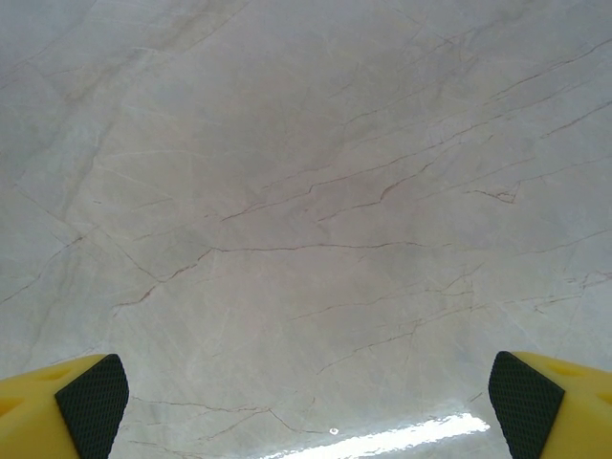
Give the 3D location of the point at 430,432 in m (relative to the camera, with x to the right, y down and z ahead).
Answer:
(0.059, 0.093, 0.171)

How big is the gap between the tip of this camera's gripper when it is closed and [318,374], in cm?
9.8

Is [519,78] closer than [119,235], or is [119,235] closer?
[519,78]

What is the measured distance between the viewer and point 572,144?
16.4cm

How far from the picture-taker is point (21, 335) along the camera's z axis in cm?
22.2

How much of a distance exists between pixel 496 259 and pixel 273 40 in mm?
155

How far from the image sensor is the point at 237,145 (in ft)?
0.65

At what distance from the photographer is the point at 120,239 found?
0.21 metres

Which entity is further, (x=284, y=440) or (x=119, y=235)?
(x=119, y=235)

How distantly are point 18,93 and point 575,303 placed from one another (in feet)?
1.06

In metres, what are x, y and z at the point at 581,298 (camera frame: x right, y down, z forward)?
(0.121, 0.029, 0.160)

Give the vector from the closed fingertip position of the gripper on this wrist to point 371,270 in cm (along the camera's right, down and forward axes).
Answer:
(3.2, -1.6, 8.7)

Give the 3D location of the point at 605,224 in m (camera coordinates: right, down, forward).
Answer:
(0.131, -0.003, 0.160)

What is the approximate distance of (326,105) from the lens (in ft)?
0.62

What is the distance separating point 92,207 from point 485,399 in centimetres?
22.7

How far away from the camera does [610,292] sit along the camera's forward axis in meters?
0.16

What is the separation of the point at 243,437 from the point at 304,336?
0.06 meters

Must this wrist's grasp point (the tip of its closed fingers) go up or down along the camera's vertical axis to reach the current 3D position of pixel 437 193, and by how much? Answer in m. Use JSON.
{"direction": "up", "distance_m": 0.052}

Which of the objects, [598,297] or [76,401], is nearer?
[76,401]

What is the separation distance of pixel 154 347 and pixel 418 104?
18.5 cm

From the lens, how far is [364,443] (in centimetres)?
17.7

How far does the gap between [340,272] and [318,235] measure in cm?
2.1

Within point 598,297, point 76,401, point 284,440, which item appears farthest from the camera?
point 284,440

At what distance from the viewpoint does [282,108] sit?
0.632 feet

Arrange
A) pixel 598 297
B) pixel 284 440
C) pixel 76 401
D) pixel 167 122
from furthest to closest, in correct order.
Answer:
pixel 167 122
pixel 284 440
pixel 598 297
pixel 76 401

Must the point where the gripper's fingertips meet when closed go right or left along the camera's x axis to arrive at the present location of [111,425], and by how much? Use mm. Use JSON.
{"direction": "left", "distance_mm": 46}

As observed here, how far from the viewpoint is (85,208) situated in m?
0.22
